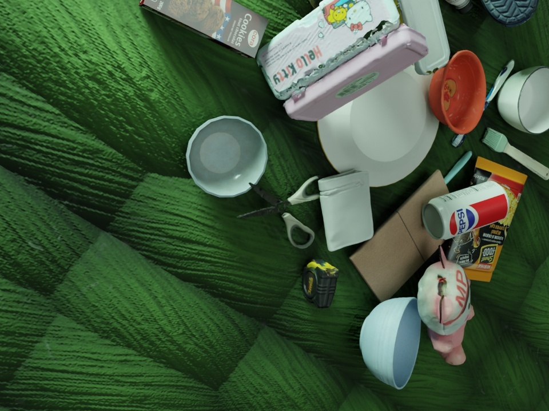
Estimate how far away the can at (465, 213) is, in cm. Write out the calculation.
Opposite edges: (423, 224), (507, 196)
Real span across the view ≈ 14.8 cm
Apparent span = sqrt((507 - 423)^2 + (224 - 196)^2) = 89 px
Focal length ≈ 520 px
Depth = focal length * real span / apparent span = 520 * 14.8 / 89 = 86.5 cm
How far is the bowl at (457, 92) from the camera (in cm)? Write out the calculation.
Opposite edges: (458, 51), (458, 134)
Real span across the view ≈ 13.3 cm
Apparent span = 134 - 51 = 83 px
Depth = focal length * real span / apparent span = 520 * 13.3 / 83 = 83.3 cm
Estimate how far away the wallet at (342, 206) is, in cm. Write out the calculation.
Opposite edges: (342, 172), (350, 245)
Real span across the view ≈ 11.2 cm
Apparent span = sqrt((350 - 342)^2 + (245 - 172)^2) = 73 px
Depth = focal length * real span / apparent span = 520 * 11.2 / 73 = 79.8 cm
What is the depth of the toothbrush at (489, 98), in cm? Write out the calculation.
Opposite edges: (514, 60), (453, 146)
Real span across the view ≈ 18.3 cm
Apparent span = sqrt((514 - 453)^2 + (146 - 60)^2) = 105 px
Depth = focal length * real span / apparent span = 520 * 18.3 / 105 = 90.6 cm
